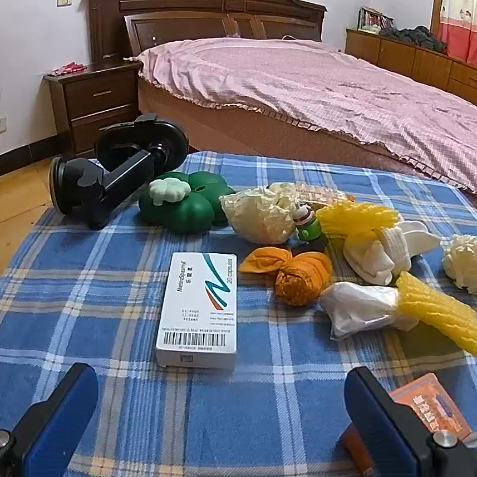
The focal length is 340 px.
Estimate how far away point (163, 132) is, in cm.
36.1
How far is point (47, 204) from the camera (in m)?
1.41
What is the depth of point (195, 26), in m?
1.77
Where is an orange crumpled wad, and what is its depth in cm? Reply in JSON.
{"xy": [295, 272], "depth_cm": 24.0}
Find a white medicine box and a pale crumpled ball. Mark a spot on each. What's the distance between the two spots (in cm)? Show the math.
White medicine box: at (198, 307), depth ~ 22.3 cm
Pale crumpled ball: at (475, 263), depth ~ 24.0 cm
Difference across the image ~ 23.9 cm
Depth difference = 24.0 - 22.3 = 1.7 cm
Straight-line distance = sqrt(difference across the image**2 + depth difference**2) = sqrt(23.9**2 + 1.7**2) = 24.0 cm
